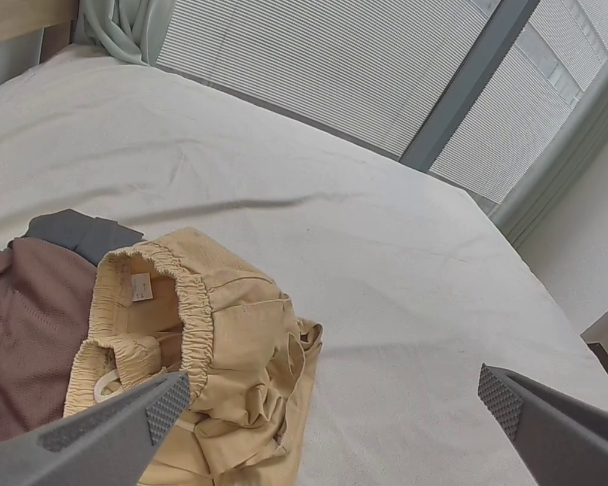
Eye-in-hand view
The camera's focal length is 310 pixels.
1. Determine whether the point at (526, 240) is positioned at a distance of less than 40 in from the camera. Answer yes or no.
No
2. Which lies at a shorter distance from the camera: the point at (343, 229) or the point at (572, 84)? Answer in a sentence.
I'd say the point at (343, 229).
3. Distance from the point at (406, 194) to the point at (381, 117)? [inches] No need to be exact. Answer in a sentence.
The distance is about 20 in.
